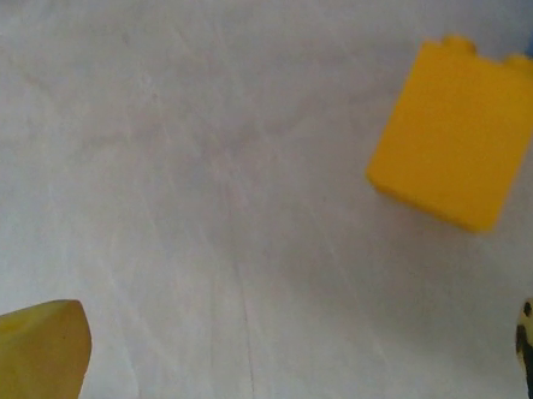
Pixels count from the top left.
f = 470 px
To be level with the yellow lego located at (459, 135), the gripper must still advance 0.033 m.
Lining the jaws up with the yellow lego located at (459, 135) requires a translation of 0.037 m to the right and 0.026 m up.
